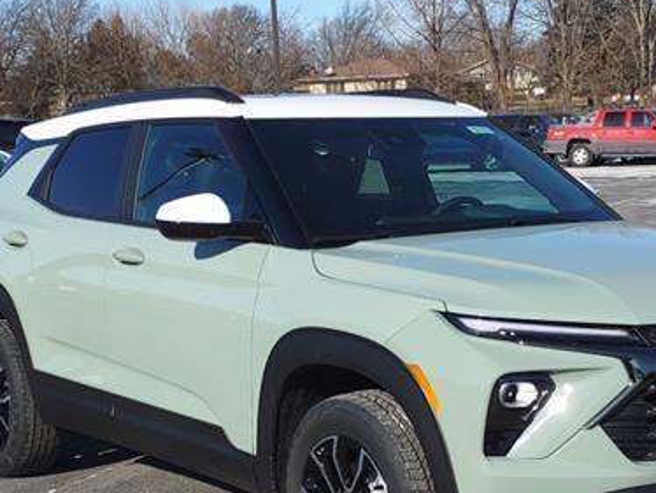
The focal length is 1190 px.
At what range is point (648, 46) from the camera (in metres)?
68.0

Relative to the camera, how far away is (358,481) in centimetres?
388

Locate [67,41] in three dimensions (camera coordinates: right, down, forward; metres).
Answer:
(-11.01, -8.67, 51.57)

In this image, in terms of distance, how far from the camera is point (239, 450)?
4.40 metres

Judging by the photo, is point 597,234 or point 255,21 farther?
point 255,21

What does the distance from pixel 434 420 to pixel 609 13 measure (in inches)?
2667

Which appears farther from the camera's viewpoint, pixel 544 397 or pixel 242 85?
pixel 242 85

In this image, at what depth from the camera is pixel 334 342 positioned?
3.88 meters

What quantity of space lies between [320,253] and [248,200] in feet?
1.63

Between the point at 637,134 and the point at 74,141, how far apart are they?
32093 mm

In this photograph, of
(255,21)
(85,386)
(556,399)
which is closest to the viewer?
(556,399)

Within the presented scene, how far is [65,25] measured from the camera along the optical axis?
5161 cm

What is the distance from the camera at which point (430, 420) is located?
11.6 feet

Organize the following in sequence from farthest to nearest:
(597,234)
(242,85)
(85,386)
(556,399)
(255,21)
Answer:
(255,21), (242,85), (85,386), (597,234), (556,399)

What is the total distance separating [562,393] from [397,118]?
206 centimetres

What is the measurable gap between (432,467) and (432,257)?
2.51 feet

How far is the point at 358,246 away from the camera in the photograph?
424cm

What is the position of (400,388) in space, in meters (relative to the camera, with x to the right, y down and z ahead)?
(0.22, 0.44, 3.62)

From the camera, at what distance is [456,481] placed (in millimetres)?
3468

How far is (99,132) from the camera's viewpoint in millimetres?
5599

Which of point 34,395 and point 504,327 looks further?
point 34,395

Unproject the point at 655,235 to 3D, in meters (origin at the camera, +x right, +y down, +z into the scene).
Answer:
(1.23, -0.04, 4.42)

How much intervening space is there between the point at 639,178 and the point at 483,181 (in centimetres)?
2561
